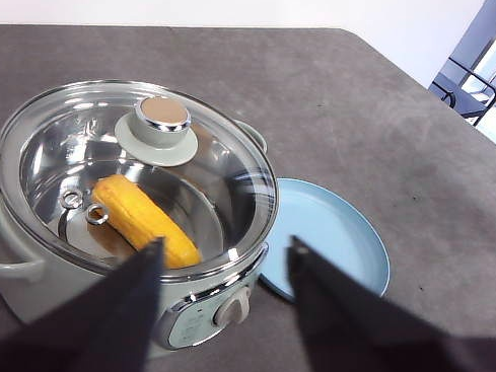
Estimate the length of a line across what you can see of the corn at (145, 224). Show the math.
Real span ≈ 4.0 cm
Endpoints: (129, 241), (160, 209)
Span in the image = √((160 − 129)² + (241 − 209)²) = 45 px
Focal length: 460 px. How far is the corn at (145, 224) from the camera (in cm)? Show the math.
Distance = focal length × real span ÷ span in the image = 460 × 4.0 ÷ 45 = 40.9 cm
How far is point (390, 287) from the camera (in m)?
0.566
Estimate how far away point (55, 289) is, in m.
0.330
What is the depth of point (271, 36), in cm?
102.4
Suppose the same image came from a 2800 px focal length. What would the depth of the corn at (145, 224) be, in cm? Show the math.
Distance = focal length × real span ÷ span in the image = 2800 × 4.0 ÷ 45 = 248.9 cm
